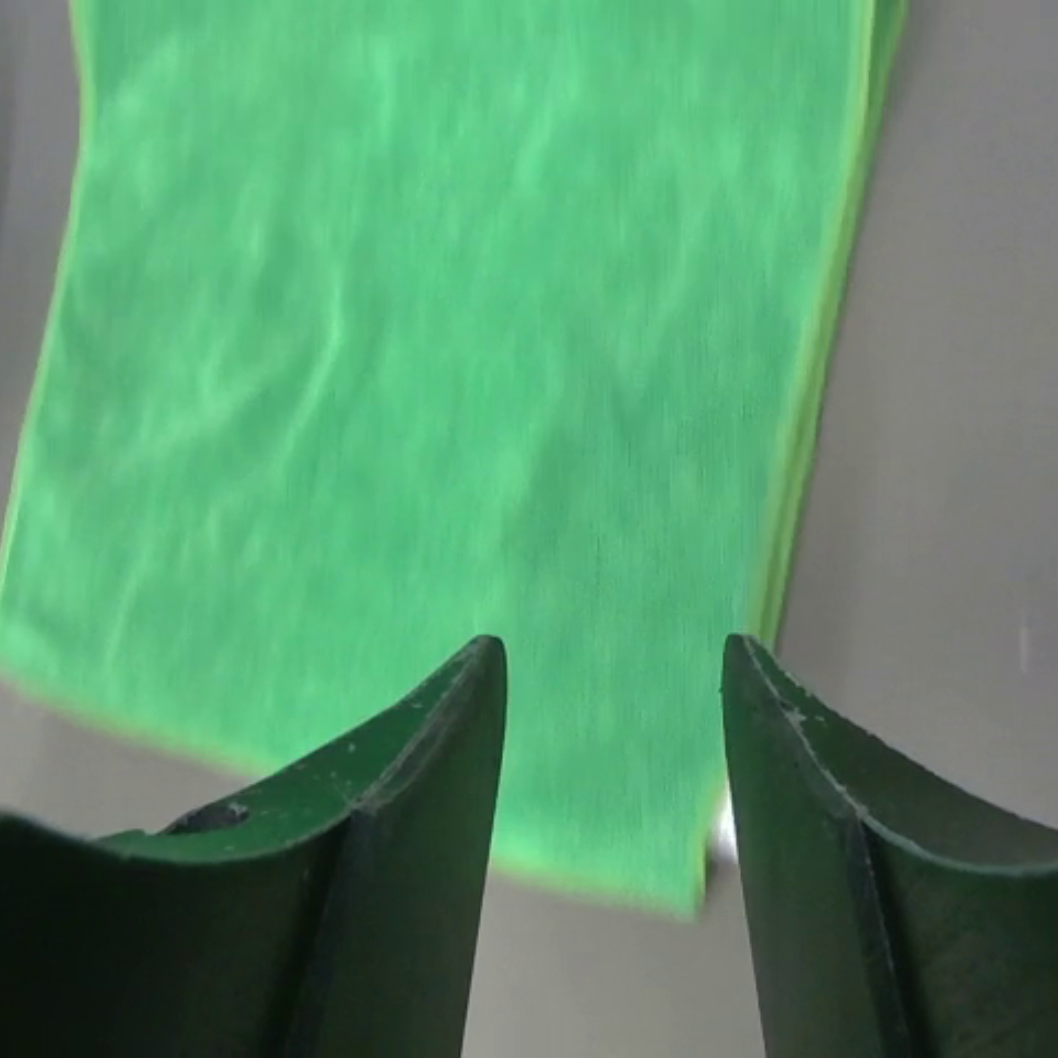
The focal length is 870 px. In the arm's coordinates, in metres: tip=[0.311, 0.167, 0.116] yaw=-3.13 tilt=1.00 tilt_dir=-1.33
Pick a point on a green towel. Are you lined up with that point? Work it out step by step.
Green towel: at (441, 325)
Going straight down, the gripper lands at: (738, 638)
Gap right in the image ≈ -0.094 m
Gap up in the image ≈ 0.099 m
Image right, in the arm's axes = (cos(yaw), sin(yaw)) = (cos(-3.13), sin(-3.13)) = (-1.000, -0.012)
Image up, in the arm's axes = (-sin(yaw), cos(yaw)) = (0.012, -1.000)
Move = gap right * image right + gap up * image up = -0.094 * (-1.000, -0.012) + 0.099 * (0.012, -1.000) = (0.095, -0.098) m
Goal = tip + move = (0.311, 0.167) + (0.095, -0.098) = (0.406, 0.069) m
Distance to move = sqrt(0.095^2 + (-0.098)^2) = 0.136 m
Lined up (within 0.02 m)? 0.136 >= 0.02, so no
